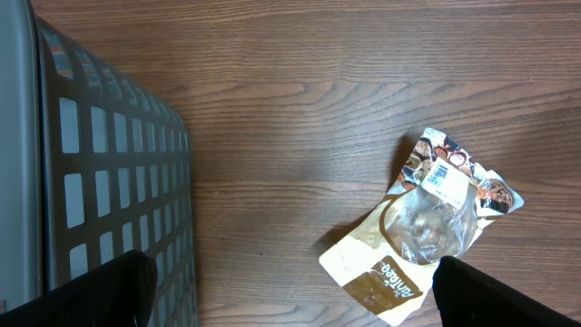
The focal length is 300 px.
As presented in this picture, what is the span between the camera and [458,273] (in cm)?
8.3

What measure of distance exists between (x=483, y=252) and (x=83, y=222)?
1.379ft

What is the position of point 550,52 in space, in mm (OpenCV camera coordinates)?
(315, -136, 355)

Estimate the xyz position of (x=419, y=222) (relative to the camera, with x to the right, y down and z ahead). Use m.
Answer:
(0.151, 0.069, 0.346)

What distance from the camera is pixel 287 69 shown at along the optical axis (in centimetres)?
37.0

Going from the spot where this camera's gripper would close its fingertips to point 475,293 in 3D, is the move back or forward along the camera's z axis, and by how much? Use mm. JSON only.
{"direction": "back", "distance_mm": 20}

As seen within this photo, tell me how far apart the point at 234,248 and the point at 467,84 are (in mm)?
359

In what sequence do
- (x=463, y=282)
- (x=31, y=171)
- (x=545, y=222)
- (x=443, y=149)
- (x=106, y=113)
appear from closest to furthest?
(x=463, y=282), (x=31, y=171), (x=106, y=113), (x=443, y=149), (x=545, y=222)

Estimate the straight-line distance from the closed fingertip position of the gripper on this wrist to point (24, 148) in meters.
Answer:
0.11

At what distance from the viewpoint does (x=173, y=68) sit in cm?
37.7

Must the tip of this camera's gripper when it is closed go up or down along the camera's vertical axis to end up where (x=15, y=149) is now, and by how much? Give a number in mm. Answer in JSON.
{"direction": "up", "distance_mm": 39}

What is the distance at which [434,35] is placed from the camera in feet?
1.18

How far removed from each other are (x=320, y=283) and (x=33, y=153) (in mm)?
341

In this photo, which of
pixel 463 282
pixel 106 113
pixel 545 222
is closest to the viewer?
pixel 463 282

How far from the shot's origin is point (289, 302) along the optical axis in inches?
15.13

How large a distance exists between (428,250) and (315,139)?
0.18 meters

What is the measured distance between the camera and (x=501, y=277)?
370mm

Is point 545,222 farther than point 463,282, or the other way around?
point 545,222

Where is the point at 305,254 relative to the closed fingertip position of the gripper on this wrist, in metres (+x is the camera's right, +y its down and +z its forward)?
(0.019, 0.083, 0.285)

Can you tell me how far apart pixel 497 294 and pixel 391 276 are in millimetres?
284

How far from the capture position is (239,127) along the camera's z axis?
0.38 meters

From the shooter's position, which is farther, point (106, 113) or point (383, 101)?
point (383, 101)

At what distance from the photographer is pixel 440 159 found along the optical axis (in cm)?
32.0

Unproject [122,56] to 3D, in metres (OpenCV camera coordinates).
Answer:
(-0.219, -0.139, 0.379)

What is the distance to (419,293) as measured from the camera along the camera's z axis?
0.34 metres

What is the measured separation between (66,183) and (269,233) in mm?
272
